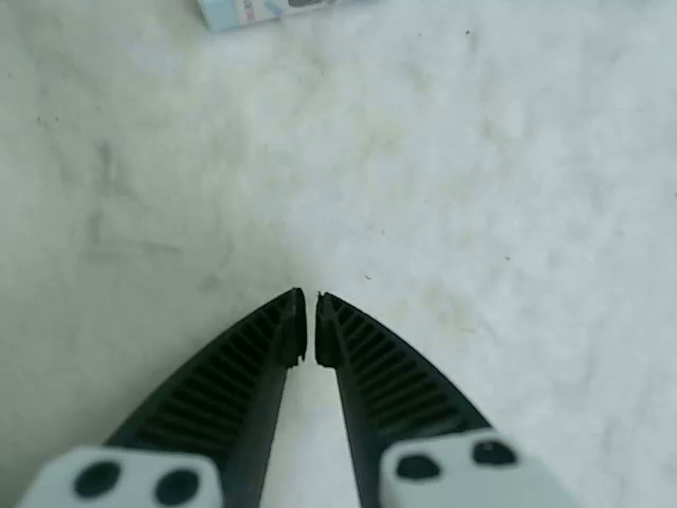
Operator: what depth is point (500,227) at
(Unit: inches) Answer in JSON.
Robot: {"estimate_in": 7.6}
Operator: Depth reading at point (358,177) (inches)? Answer in JSON.
Robot: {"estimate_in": 7.2}
Operator: How far into the scene is point (522,88), counting from the camera (inches)? Answer in JSON.
Robot: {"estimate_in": 7.6}
Operator: Compute the depth of point (13,397) in camera coordinates. (Unit: inches) Answer in JSON.
Robot: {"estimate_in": 6.2}
Operator: What distance separates point (327,93) from the camera (inches)? Answer in JSON.
Robot: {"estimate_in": 7.2}
Operator: Distance between point (447,326) and point (327,93) please
(Unit: inches) Answer in JSON.
Robot: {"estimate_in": 4.0}
